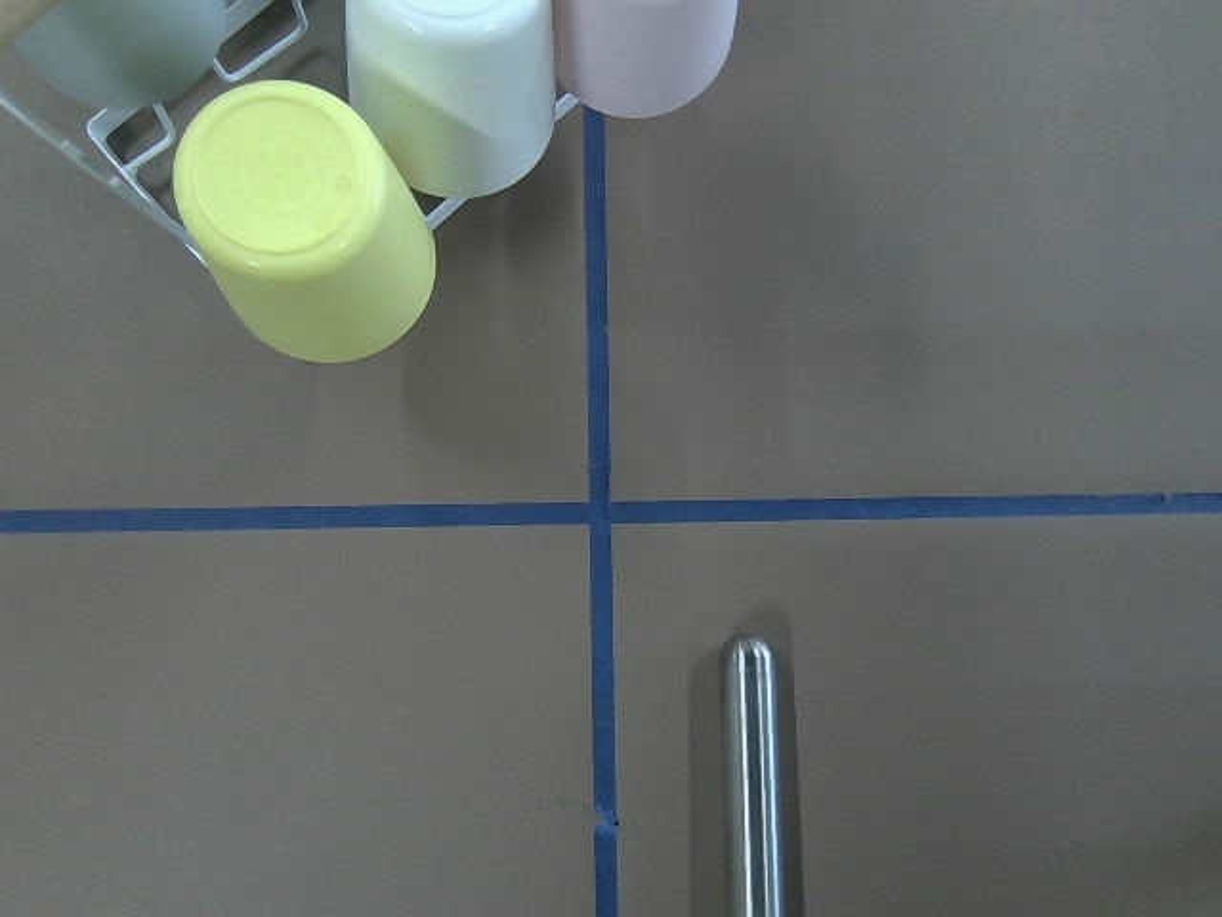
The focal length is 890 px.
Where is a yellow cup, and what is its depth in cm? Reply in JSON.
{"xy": [302, 220], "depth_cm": 24.3}
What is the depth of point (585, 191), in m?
0.408
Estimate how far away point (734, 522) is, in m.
0.403
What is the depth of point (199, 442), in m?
0.391
